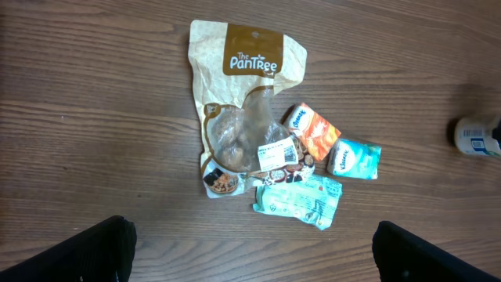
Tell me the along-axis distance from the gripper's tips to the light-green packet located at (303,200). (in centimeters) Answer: 20.4 cm
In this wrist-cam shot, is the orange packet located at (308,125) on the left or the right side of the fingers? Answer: right
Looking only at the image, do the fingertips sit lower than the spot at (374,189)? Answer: yes
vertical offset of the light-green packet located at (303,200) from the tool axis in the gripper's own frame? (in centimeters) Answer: 15.1 cm down
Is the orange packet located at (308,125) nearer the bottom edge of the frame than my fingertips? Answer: no
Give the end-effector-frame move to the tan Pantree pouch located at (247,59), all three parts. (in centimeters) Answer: 0.4 cm left; 2.9 cm up; 22.7 cm forward
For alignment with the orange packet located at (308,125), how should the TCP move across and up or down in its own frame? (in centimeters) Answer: 7.8 cm right; 6.1 cm down
